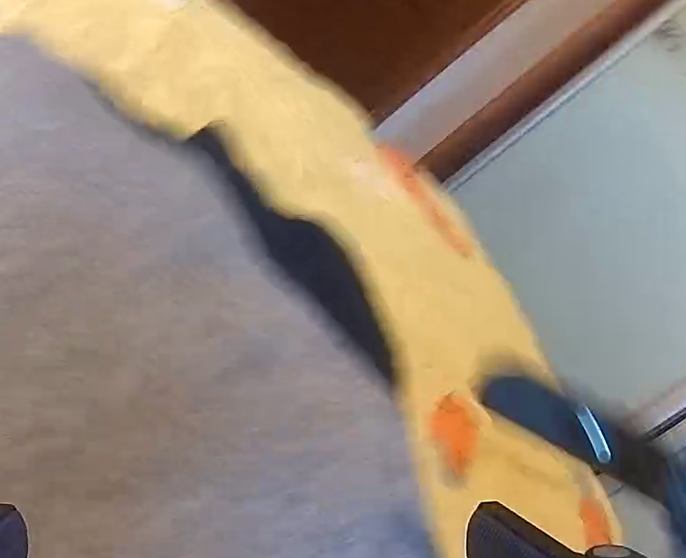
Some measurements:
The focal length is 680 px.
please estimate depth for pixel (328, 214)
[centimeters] Somewhere near 50.9 cm.
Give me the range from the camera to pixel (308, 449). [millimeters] Maybe 246 mm.
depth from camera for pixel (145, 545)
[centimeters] Depth: 16.2 cm.
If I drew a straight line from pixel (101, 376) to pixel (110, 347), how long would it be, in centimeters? 1.0 cm or so.
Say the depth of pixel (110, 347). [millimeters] About 184 mm from the camera.
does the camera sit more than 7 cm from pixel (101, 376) Yes
